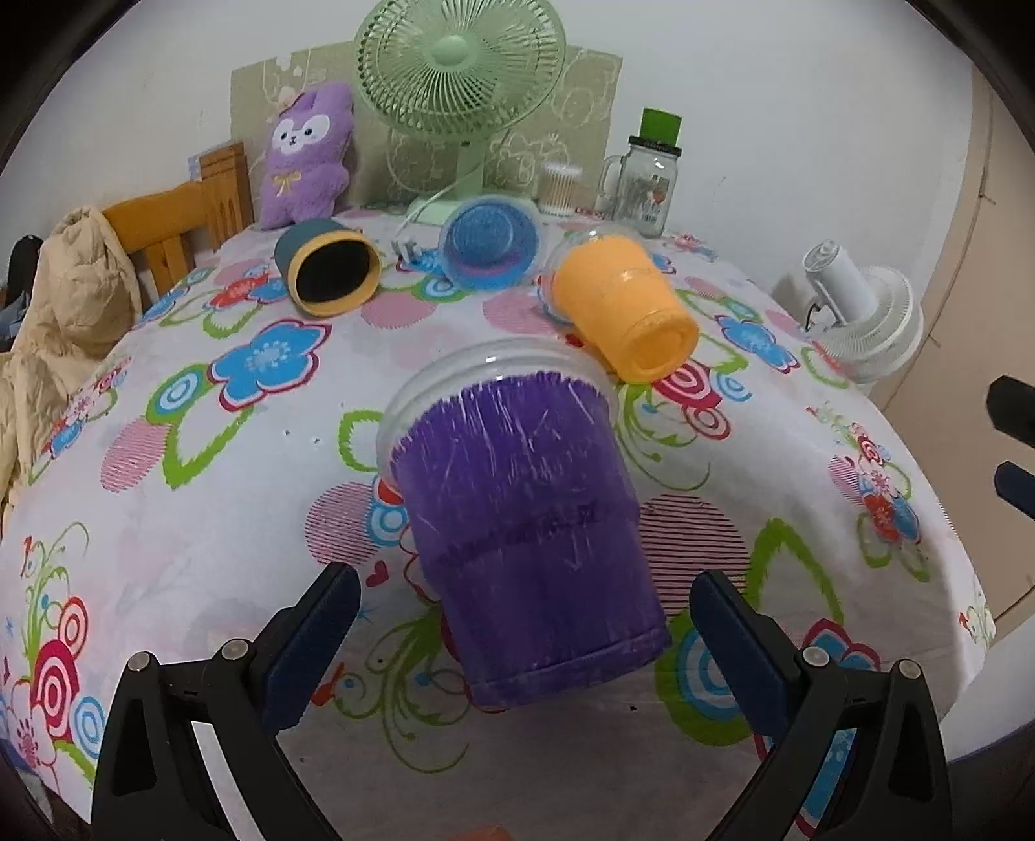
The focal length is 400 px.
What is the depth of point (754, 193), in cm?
53.0
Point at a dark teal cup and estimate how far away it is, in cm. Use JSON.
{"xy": [327, 272], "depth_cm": 26.2}
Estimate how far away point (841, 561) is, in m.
0.146
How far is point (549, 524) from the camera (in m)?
0.082
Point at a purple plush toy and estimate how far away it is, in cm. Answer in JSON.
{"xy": [308, 156], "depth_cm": 34.9}
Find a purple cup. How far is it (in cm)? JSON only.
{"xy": [524, 531], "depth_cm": 8.2}
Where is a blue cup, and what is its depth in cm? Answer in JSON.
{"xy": [492, 243], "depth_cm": 29.5}
